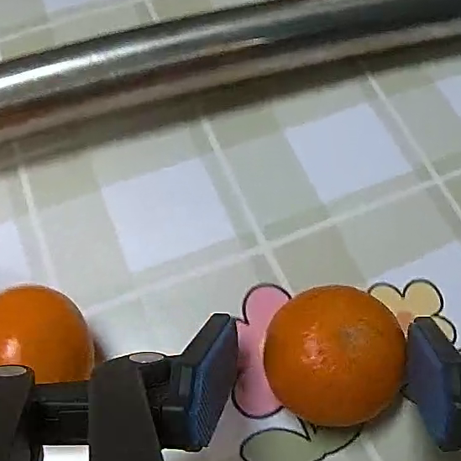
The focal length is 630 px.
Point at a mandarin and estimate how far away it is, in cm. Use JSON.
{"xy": [332, 355], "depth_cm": 14.0}
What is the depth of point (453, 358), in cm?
12.2
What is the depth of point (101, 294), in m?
0.17
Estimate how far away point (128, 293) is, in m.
0.17
